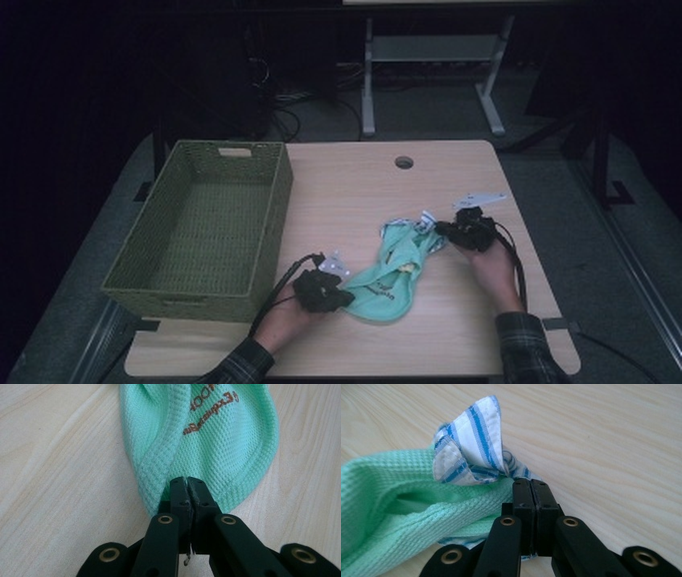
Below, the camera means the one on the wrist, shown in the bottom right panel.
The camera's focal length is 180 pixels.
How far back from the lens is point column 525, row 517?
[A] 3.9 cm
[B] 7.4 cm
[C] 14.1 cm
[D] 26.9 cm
B

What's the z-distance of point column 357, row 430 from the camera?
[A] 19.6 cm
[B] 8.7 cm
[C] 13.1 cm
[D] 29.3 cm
A

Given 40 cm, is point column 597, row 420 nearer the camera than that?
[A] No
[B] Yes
B

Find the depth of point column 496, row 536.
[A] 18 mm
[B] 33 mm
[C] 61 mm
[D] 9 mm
C

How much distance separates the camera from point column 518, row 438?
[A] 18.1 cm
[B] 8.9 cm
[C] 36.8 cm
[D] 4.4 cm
A

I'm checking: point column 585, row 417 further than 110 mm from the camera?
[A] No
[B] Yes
B

